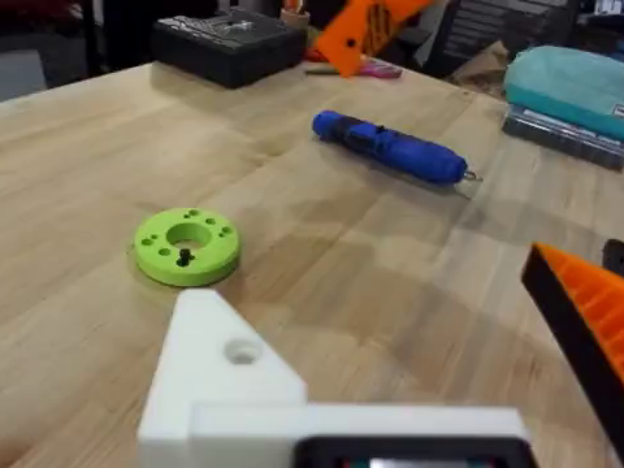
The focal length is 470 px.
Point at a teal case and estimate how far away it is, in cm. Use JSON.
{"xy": [577, 86], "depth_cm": 73.2}
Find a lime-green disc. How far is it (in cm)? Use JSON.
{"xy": [194, 229], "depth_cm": 41.9}
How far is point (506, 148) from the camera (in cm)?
71.8
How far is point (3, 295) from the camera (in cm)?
34.6
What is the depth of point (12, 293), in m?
0.349
